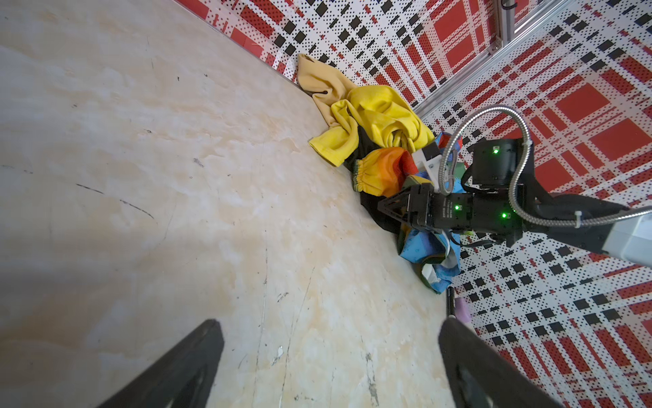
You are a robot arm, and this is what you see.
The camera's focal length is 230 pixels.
Report the depth value at the cloth at (381, 172).
[a] 93.2 cm
[b] 10.4 cm
[c] 21.6 cm
[d] 44.8 cm
d
lateral delta fingertips to the cloth at (381, 172)
[a] right: 10.8 cm
[b] left: 10.8 cm
a
